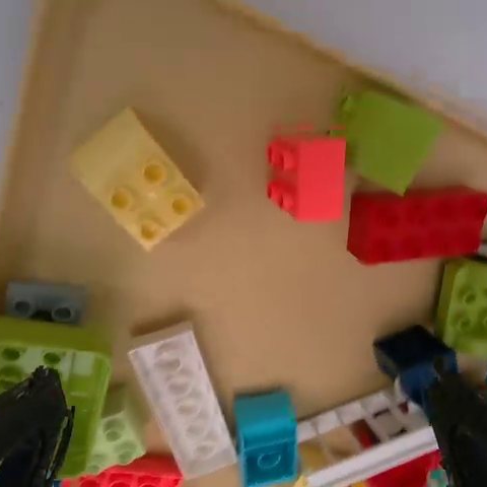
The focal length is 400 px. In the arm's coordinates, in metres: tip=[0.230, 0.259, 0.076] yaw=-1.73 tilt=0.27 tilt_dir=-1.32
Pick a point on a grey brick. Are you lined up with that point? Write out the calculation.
Grey brick: at (46, 302)
Spot straight below the gripper: (190, 249)
Offset right in the image ≈ -0.063 m
Offset up in the image ≈ -0.015 m
Image right, in the arm's axes = (cos(yaw), sin(yaw)) = (cos(-1.73), sin(-1.73)) = (-0.159, -0.987)
Image up, in the arm's axes = (-sin(yaw), cos(yaw)) = (0.987, -0.159)
Move = offset right * image right + offset up * image up = -0.063 * (-0.159, -0.987) + (-0.015) * (0.987, -0.159) = (-0.005, 0.065) m
Goal = tip + move = (0.230, 0.259) + (-0.005, 0.065) = (0.225, 0.324) m
Distance to move = sqrt((-0.005)^2 + 0.065^2) = 0.065 m
Lined up (within 0.02 m)? 0.065 >= 0.02, so no
